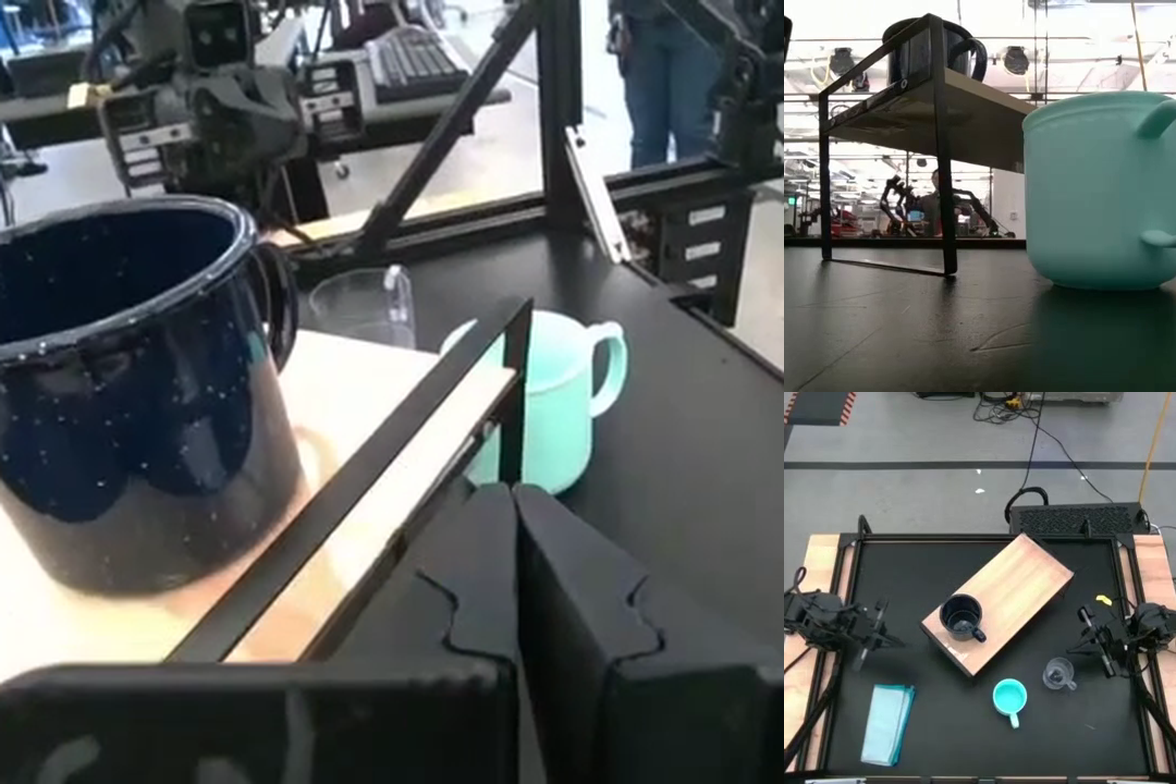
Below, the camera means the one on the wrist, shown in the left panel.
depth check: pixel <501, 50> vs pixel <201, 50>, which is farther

Pixel <501, 50>.

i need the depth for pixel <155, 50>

52.5 centimetres from the camera.

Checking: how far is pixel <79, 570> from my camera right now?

That's 21.0 centimetres.

